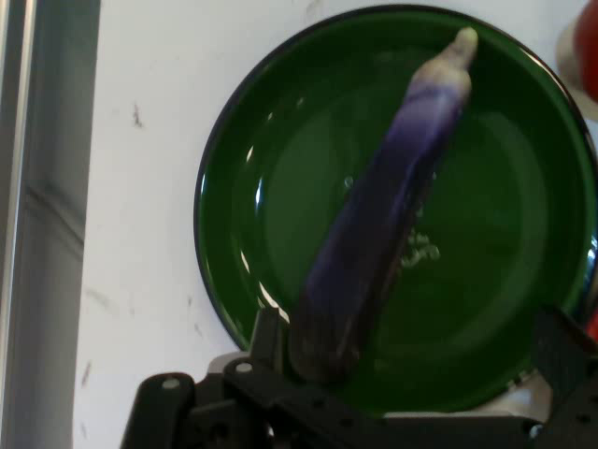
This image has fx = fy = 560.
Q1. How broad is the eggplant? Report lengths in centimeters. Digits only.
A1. 3.6

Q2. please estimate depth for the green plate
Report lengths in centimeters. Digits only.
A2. 31.0

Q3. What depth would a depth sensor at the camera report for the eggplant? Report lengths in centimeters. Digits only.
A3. 30.1

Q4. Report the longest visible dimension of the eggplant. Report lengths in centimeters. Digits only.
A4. 19.6

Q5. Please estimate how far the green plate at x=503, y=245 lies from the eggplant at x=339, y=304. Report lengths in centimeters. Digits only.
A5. 9.5

